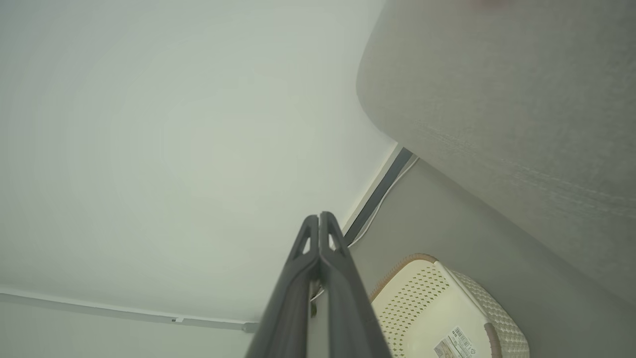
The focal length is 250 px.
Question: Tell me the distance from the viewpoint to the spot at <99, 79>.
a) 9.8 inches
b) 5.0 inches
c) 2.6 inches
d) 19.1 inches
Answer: d

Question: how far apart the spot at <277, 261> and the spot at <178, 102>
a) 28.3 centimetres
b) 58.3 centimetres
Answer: b

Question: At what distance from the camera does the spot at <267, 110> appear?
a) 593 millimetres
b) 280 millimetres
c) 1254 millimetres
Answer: a

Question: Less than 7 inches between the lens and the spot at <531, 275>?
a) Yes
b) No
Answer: b

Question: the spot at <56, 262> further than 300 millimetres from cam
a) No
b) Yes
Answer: b

